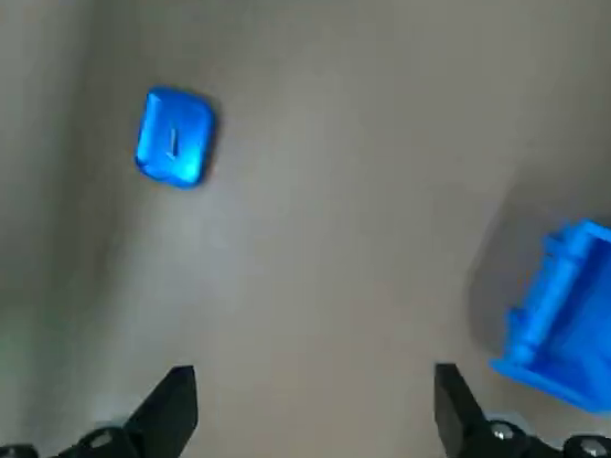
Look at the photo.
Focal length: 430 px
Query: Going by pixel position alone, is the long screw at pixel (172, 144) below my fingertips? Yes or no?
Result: No.
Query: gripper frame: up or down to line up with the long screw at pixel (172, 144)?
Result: Up.
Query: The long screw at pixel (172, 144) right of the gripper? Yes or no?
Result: No.
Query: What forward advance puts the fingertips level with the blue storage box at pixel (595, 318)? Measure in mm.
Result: 280 mm.
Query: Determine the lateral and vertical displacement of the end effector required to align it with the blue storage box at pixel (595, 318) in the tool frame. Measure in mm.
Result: 271 mm to the right, 82 mm down.
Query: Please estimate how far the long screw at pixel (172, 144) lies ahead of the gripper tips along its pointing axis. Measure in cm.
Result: 35.4 cm.
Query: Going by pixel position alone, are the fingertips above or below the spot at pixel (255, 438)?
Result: Above.
